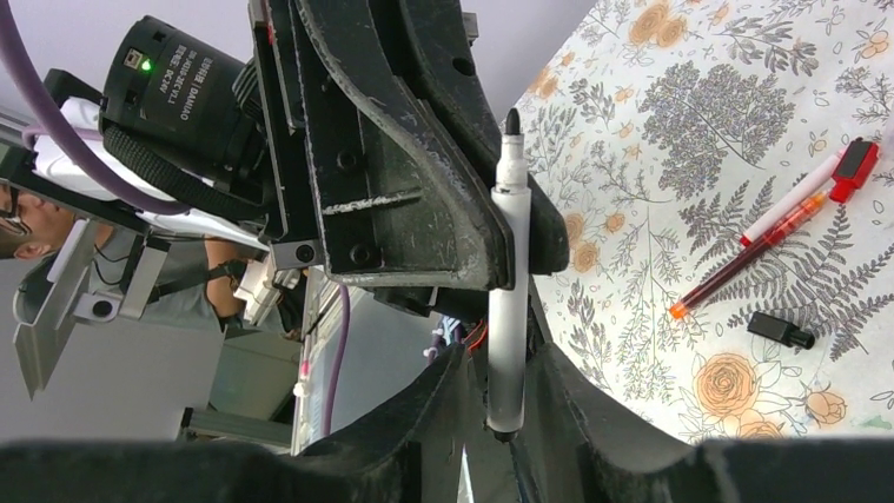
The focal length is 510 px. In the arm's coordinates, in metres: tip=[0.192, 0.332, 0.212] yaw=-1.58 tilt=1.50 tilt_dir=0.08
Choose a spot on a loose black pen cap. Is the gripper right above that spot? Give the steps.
Loose black pen cap: at (780, 331)
Going straight down, the gripper lands at: (809, 463)
Error right in the image ≈ 0.010 m, after correcting for the viewing angle (in raw pixels, the point is left of the landing spot)
Error up in the image ≈ 0.067 m
Image right, in the arm's axes = (cos(yaw), sin(yaw)) = (cos(-1.58), sin(-1.58)) = (-0.009, -1.000)
Image up, in the arm's axes = (-sin(yaw), cos(yaw)) = (1.000, -0.009)
Move = error right * image right + error up * image up = 0.010 * (-0.009, -1.000) + 0.067 * (1.000, -0.009) = (0.067, -0.011) m
New position = tip + move = (0.192, 0.332) + (0.067, -0.011) = (0.259, 0.321) m
Distance to move = sqrt(0.067^2 + (-0.011)^2) = 0.068 m
Lined up (within 0.02 m)? 0.068 >= 0.02, so no
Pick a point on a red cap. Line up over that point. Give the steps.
Red cap: at (856, 170)
Going straight down, the gripper lands at: (809, 463)
Error right in the image ≈ 0.077 m
Error up in the image ≈ 0.141 m
Image right, in the arm's axes = (cos(yaw), sin(yaw)) = (cos(-1.58), sin(-1.58)) = (-0.009, -1.000)
Image up, in the arm's axes = (-sin(yaw), cos(yaw)) = (1.000, -0.009)
Move = error right * image right + error up * image up = 0.077 * (-0.009, -1.000) + 0.141 * (1.000, -0.009) = (0.140, -0.078) m
New position = tip + move = (0.192, 0.332) + (0.140, -0.078) = (0.332, 0.254) m
Distance to move = sqrt(0.140^2 + (-0.078)^2) = 0.160 m
Lined up before the move (within 0.02 m)? 0.160 >= 0.02, so no
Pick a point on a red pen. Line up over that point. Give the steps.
Red pen: at (729, 269)
Going straight down, the gripper lands at: (809, 463)
Error right in the image ≈ -0.007 m
Error up in the image ≈ 0.121 m
Image right, in the arm's axes = (cos(yaw), sin(yaw)) = (cos(-1.58), sin(-1.58)) = (-0.009, -1.000)
Image up, in the arm's axes = (-sin(yaw), cos(yaw)) = (1.000, -0.009)
Move = error right * image right + error up * image up = -0.007 * (-0.009, -1.000) + 0.121 * (1.000, -0.009) = (0.121, 0.006) m
New position = tip + move = (0.192, 0.332) + (0.121, 0.006) = (0.313, 0.338) m
Distance to move = sqrt(0.121^2 + 0.006^2) = 0.121 m
Lined up before the move (within 0.02 m)? 0.121 >= 0.02, so no
